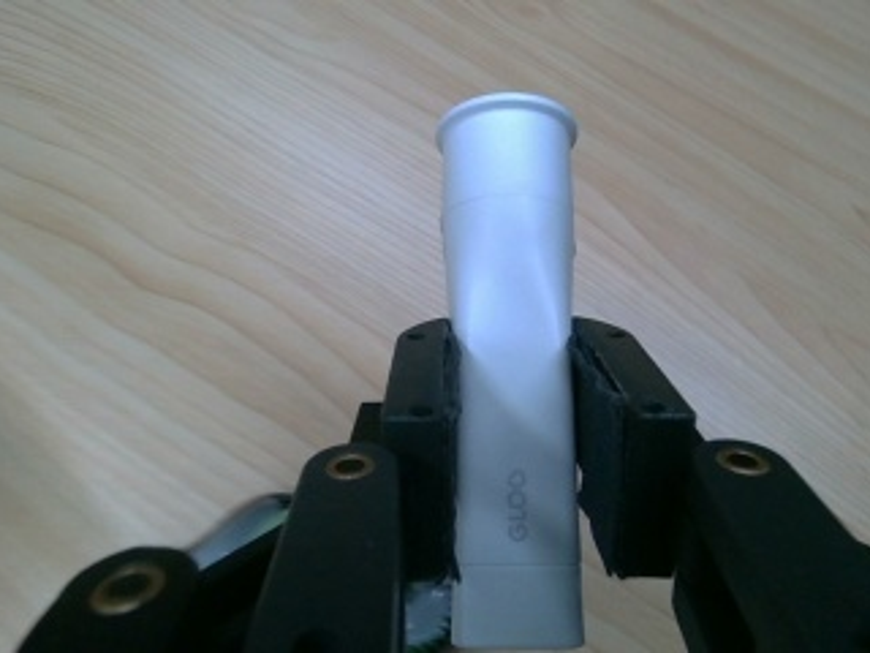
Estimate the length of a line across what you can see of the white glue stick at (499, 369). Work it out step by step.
True size ~ 1.6 cm
Endpoints: (460, 370), (569, 369)
Size in pixels = sqrt((569 - 460)**2 + (370 - 369)**2) = 109 px
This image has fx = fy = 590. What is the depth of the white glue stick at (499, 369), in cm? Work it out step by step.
Distance = focal length * true size / size in pixels = 590 * 1.6 / 109 = 8.7 cm
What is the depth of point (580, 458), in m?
0.09
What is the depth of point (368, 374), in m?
0.19
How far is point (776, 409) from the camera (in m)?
0.20
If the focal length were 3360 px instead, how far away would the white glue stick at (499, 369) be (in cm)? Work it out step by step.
Distance = focal length * true size / size in pixels = 3360 * 1.6 / 109 = 49.3 cm
